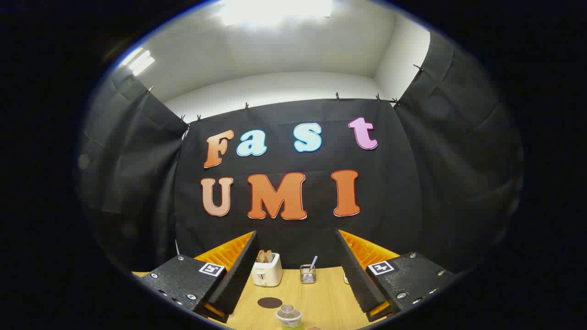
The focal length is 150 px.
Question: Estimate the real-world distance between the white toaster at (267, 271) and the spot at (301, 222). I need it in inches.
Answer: 13.8

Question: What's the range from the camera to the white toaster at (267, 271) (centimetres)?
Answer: 47.1

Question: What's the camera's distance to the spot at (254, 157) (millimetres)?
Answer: 926

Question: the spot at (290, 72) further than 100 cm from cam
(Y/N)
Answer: Y

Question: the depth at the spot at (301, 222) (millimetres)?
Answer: 748

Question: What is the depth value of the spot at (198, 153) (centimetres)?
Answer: 103.5

